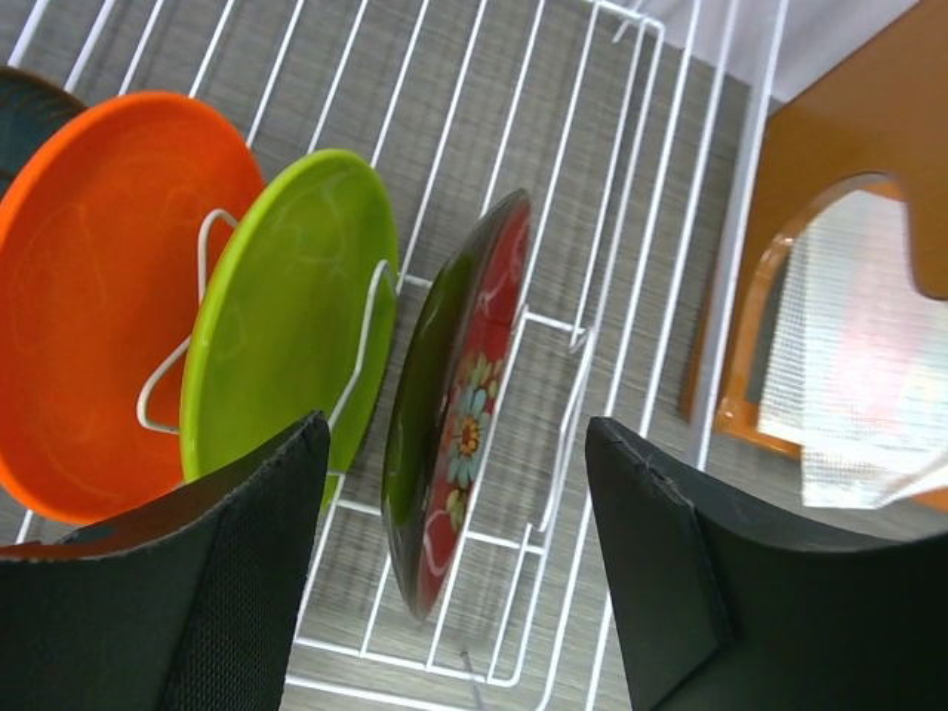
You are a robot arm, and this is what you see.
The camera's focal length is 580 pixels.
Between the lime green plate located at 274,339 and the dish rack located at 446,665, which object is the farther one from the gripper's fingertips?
The dish rack.

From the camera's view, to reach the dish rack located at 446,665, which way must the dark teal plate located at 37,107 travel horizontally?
Right.

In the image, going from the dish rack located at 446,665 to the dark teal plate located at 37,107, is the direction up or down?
Up.

